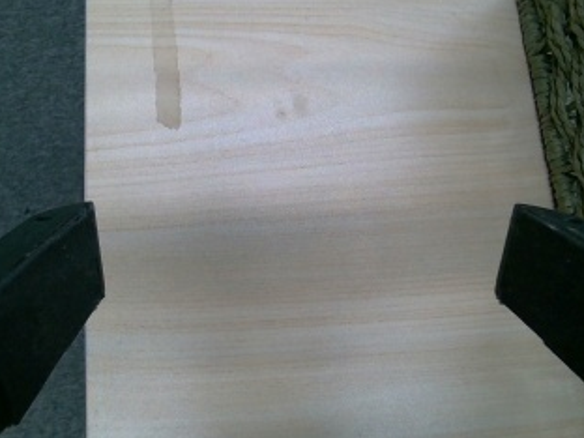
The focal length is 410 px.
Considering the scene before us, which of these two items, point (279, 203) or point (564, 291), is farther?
point (279, 203)

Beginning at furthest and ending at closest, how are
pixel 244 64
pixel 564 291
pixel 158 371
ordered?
pixel 244 64 → pixel 158 371 → pixel 564 291

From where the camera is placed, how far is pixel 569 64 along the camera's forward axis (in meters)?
0.159

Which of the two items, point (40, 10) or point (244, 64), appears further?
point (40, 10)

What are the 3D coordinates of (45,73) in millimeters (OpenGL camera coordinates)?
(-506, 299, -804)

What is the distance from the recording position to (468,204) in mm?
166

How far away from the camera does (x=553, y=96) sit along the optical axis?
16.7cm

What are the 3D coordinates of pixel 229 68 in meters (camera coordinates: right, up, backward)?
(-0.026, 0.061, -0.163)

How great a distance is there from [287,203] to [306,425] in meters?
0.081

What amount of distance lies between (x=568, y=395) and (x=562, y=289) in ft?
0.353

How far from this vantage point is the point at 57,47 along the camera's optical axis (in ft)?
2.678

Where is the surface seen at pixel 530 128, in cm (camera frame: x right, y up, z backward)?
(10.0, 3.8, -17.4)

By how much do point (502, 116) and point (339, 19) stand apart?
8.0 centimetres

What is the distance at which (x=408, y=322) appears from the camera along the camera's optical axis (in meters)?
0.155

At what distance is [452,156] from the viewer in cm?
16.8

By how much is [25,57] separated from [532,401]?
0.998 m

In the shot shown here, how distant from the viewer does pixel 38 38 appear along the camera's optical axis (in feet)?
2.672

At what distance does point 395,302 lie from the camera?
156 millimetres

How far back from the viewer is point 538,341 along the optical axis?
6.31 inches

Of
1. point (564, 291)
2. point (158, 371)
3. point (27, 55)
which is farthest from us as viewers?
point (27, 55)

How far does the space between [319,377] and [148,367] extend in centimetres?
6.1

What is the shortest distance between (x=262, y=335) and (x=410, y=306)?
0.057m
